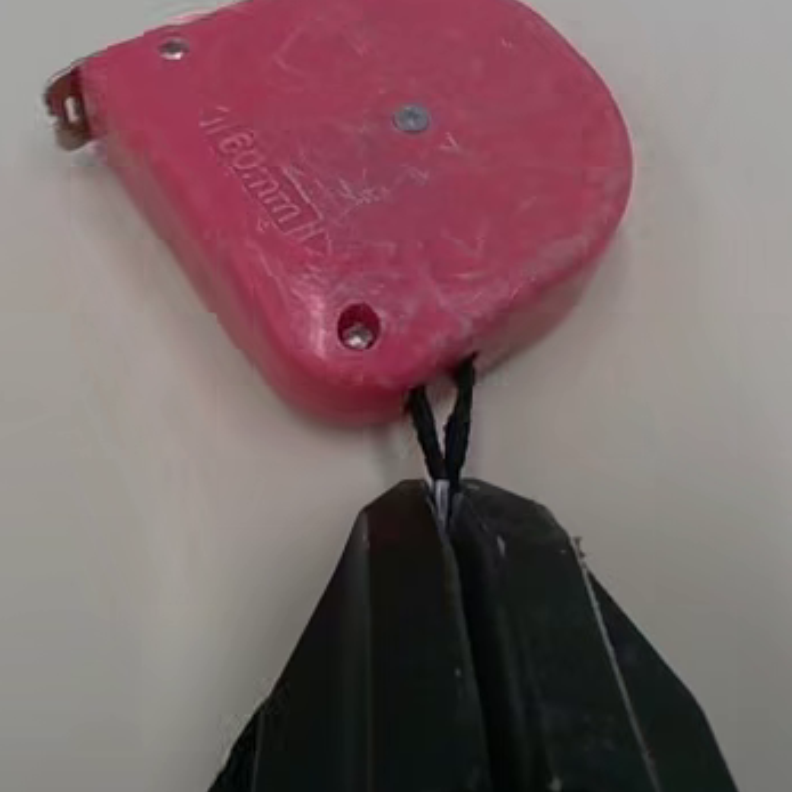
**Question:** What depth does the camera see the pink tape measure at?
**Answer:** About 9.9 centimeters.

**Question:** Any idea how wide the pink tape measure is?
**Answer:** About 5.5 centimeters.

